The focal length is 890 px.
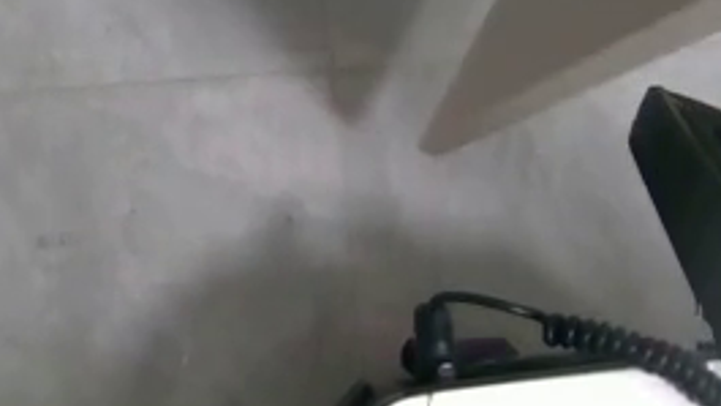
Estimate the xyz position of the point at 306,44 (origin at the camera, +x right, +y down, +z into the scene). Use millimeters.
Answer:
(-50, -141, 794)

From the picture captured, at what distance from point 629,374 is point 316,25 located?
406 mm

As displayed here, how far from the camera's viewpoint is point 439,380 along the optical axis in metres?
0.560

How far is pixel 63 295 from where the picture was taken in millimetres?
726

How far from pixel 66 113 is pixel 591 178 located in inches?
18.47

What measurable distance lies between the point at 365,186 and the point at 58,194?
0.265 metres

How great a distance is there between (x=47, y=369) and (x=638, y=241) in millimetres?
528

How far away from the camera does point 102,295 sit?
0.732 meters

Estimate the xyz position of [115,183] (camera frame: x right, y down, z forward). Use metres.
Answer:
(-0.210, -0.016, 0.745)

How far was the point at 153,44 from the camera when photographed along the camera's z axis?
764mm

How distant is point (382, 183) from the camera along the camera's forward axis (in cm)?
79.4

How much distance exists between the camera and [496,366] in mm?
565

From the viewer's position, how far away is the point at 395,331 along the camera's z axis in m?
0.782

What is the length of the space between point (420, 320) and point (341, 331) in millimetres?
200

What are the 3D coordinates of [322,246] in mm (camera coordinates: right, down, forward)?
(-35, 37, 777)

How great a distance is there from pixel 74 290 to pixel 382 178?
0.922 ft

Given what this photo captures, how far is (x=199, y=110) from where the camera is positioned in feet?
2.516

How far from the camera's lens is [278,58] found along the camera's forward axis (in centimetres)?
78.7
